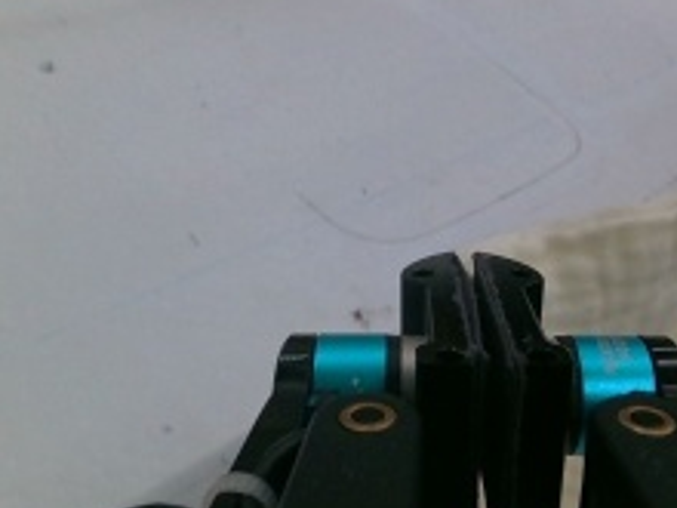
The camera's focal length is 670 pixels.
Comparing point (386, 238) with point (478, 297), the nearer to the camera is point (478, 297).
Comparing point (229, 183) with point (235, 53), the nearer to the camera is point (229, 183).
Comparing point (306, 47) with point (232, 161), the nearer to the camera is point (232, 161).
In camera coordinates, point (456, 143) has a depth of 278 mm.
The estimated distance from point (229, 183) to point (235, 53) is 83 mm.
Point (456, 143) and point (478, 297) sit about 195 mm from each other.
